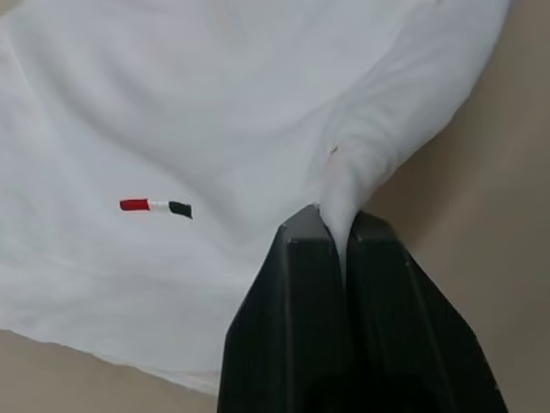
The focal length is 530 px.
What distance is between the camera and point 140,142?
0.740ft

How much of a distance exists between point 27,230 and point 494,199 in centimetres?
18.9

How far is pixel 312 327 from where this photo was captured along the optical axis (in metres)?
0.064

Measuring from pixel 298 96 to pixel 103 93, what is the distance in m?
0.093

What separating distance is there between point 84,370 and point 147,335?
0.052 meters

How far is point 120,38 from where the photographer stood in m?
0.251

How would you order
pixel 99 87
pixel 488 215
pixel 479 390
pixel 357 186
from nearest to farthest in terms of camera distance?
1. pixel 479 390
2. pixel 357 186
3. pixel 488 215
4. pixel 99 87

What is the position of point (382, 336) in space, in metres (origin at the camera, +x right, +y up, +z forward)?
(0.013, -0.016, 0.064)

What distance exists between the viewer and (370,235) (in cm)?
7.7

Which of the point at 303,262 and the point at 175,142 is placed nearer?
the point at 303,262

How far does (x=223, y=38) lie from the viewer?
234mm

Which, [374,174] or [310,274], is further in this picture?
[374,174]

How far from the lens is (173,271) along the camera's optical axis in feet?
0.654

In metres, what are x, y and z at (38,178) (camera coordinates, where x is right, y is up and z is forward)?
(-0.106, 0.013, 0.239)

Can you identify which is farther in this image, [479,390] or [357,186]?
[357,186]

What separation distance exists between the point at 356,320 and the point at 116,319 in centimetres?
15.1

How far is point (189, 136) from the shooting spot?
8.69 inches

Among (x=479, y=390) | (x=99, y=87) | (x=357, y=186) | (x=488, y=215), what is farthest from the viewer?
(x=99, y=87)

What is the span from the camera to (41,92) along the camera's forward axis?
0.825ft

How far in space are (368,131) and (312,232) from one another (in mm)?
31

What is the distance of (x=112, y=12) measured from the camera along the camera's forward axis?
10.12 inches

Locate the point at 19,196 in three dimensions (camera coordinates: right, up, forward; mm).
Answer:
(-115, 5, 239)
